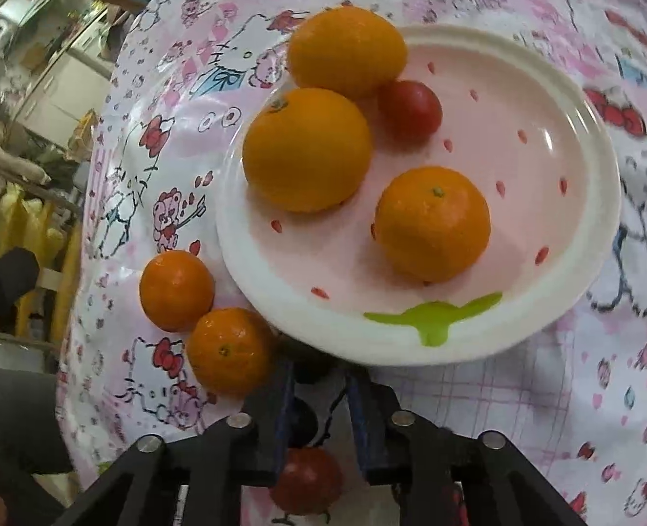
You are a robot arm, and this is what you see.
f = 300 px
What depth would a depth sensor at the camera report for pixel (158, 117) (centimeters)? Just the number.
21.8
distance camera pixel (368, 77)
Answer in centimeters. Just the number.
12.5
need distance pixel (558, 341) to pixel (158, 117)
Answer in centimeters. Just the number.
31.2
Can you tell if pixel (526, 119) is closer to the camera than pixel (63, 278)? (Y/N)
Y.
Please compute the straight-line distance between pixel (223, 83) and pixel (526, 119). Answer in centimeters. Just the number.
21.8
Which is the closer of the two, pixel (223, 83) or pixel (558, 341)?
pixel (558, 341)
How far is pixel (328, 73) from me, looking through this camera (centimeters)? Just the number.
12.6
